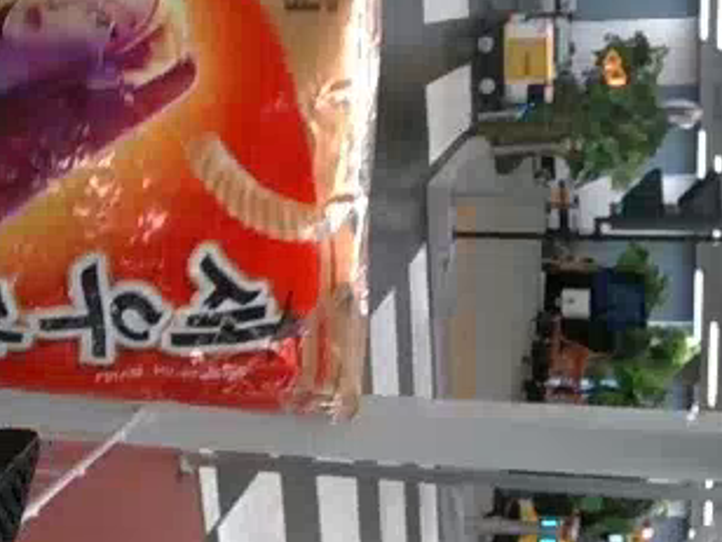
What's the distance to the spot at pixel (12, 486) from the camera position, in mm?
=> 144 mm.
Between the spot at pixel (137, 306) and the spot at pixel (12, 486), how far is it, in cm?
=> Roughly 8.2 cm in a straight line.
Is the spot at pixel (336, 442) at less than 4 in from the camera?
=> no
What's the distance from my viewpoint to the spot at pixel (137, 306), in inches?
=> Roughly 8.7 in from the viewpoint.
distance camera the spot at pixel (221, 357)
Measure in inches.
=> Looks like 9.2 in.
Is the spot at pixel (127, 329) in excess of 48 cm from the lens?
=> no
